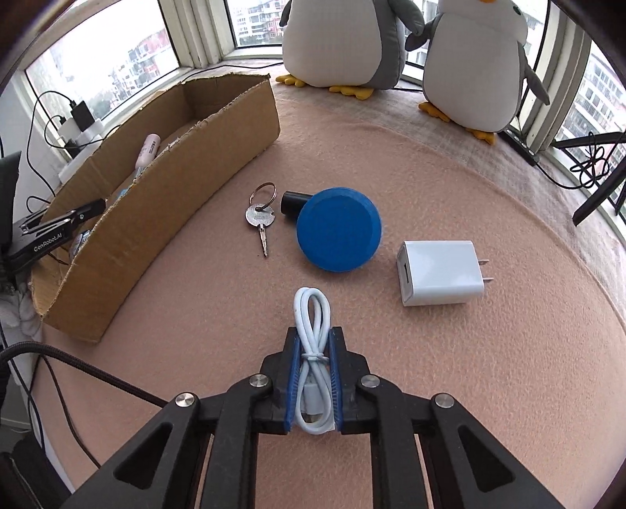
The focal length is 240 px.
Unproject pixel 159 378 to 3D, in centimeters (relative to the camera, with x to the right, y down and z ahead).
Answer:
(-10.2, 7.0, 12.3)

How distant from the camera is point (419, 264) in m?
0.12

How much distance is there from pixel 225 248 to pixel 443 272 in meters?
0.14

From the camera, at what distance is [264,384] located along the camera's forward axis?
0.08 meters

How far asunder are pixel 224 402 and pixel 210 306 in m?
0.09

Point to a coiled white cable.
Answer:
(312, 352)

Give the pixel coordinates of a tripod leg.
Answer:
[594,204]

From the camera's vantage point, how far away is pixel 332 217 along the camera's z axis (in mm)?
132

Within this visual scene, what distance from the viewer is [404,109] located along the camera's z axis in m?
0.23

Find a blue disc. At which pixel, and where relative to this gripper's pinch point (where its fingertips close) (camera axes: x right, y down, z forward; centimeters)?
(338, 233), offset (1.2, -5.7, 0.2)

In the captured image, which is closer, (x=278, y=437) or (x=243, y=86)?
(x=278, y=437)

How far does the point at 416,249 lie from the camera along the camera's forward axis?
0.411ft

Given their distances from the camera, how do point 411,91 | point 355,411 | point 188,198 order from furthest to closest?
1. point 411,91
2. point 188,198
3. point 355,411

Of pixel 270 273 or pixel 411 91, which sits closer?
pixel 270 273

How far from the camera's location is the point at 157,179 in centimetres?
12.1

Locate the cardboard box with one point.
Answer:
(164, 204)

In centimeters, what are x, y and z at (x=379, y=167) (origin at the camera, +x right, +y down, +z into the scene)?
(5.4, -8.7, 18.3)

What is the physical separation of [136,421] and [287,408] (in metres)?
0.14

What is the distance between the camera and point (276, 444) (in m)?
0.11

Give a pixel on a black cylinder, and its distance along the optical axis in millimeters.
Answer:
(294,203), 154 millimeters

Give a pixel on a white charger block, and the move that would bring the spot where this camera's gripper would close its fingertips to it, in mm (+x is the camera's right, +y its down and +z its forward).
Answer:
(439, 273), offset (67, -36, -11)

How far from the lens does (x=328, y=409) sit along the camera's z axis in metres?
0.10

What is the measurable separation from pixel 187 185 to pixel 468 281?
0.19 meters
